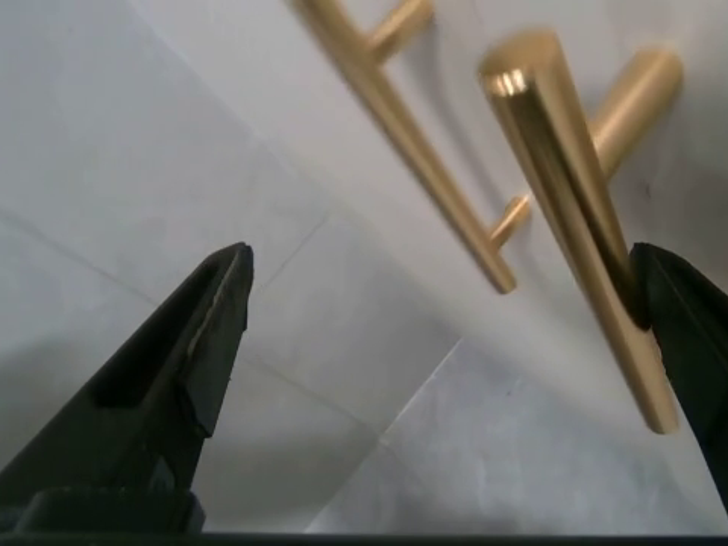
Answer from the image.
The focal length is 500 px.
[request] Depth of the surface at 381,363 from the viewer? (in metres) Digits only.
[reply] 0.748
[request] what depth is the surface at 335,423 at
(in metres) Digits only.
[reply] 0.763
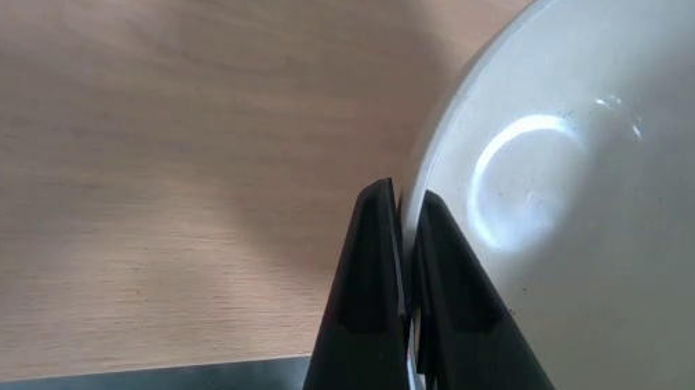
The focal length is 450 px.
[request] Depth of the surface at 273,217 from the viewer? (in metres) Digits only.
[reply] 0.150
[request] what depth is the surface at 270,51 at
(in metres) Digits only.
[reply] 0.164
